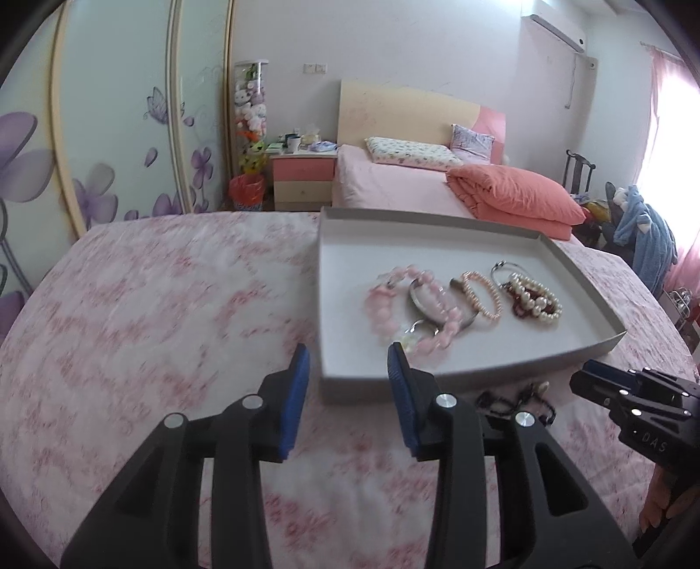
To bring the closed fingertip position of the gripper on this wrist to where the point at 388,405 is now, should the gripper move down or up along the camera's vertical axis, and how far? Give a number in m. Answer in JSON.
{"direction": "down", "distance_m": 0.041}

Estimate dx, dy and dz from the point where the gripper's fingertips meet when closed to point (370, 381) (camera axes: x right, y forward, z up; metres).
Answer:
(0.012, 0.005, -0.016)

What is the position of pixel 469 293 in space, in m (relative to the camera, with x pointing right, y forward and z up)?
(0.109, 0.227, -0.008)

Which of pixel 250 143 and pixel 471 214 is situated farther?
pixel 250 143

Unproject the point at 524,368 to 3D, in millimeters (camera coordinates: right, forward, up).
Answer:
(123, 152, -58)

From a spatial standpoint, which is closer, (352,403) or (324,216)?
(352,403)

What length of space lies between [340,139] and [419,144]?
616 mm

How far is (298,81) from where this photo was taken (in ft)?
5.24

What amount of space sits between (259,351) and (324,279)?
93 mm

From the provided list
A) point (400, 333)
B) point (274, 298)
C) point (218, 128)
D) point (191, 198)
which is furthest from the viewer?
point (218, 128)

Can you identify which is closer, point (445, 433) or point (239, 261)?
point (445, 433)

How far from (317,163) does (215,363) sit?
1.80 meters

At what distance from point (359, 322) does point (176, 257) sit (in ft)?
0.71

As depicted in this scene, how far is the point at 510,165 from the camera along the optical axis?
7.022 ft

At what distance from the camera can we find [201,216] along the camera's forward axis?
331mm

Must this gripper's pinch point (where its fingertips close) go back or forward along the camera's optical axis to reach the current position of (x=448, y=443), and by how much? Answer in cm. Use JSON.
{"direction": "back", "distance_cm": 7.3}

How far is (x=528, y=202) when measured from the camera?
1.01 meters

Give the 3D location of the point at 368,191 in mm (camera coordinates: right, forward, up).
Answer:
(95, 1251, 458)

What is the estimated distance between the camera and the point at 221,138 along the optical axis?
5.425 feet

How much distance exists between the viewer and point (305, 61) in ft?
4.89

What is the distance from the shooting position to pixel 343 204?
135.7 cm

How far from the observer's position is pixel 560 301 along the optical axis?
0.25m

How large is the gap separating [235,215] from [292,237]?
108 millimetres

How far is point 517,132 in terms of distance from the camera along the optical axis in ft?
6.27

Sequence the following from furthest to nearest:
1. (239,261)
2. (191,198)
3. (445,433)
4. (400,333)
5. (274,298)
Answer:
(191,198) → (239,261) → (274,298) → (400,333) → (445,433)

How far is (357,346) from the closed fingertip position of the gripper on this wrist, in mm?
61

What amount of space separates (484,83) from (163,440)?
2694 millimetres
